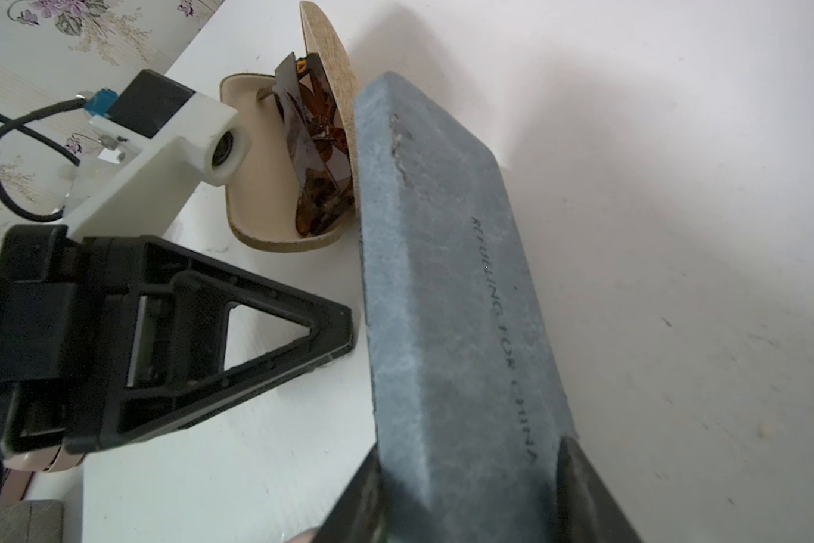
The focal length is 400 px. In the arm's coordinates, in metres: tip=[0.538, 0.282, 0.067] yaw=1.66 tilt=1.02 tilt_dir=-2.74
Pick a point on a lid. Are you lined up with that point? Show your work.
Lid: at (435, 278)
Where the gripper would land, going straight down: (465, 459)
Gap right in the image ~ -0.003 m
Gap up in the image ~ 0.039 m
Image right, in the arm's axes = (cos(yaw), sin(yaw)) = (cos(1.66), sin(1.66)) = (-0.089, 0.996)
Image up, in the arm's axes = (-sin(yaw), cos(yaw)) = (-0.996, -0.089)
Move = gap right * image right + gap up * image up = -0.003 * (-0.089, 0.996) + 0.039 * (-0.996, -0.089) = (-0.039, -0.006) m
Goal = tip + move = (0.538, 0.282) + (-0.039, -0.006) = (0.499, 0.276) m
Length of the move = sqrt((-0.039)**2 + (-0.006)**2) = 0.039 m
Lined up (within 0.02 m)? 0.039 >= 0.02, so no
